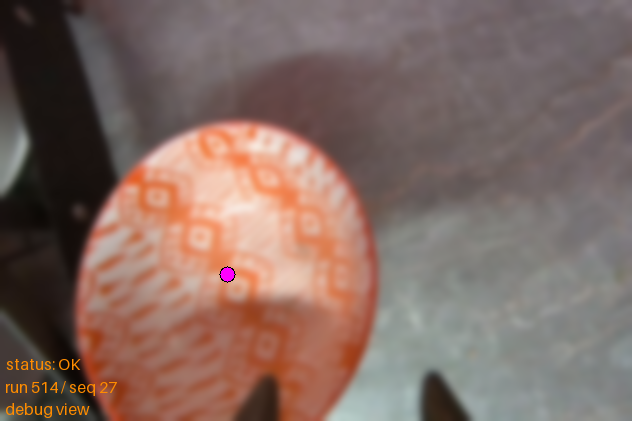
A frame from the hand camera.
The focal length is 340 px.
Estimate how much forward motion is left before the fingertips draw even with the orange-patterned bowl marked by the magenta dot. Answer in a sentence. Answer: Counting only the direction the gripper points, the orange-patterned bowl marked by the magenta dot is ahead of the jaw tips by 79 millimetres.
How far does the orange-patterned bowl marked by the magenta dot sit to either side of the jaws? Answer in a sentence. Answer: Taken left-right from the claw, the orange-patterned bowl marked by the magenta dot is located 58 millimetres left.
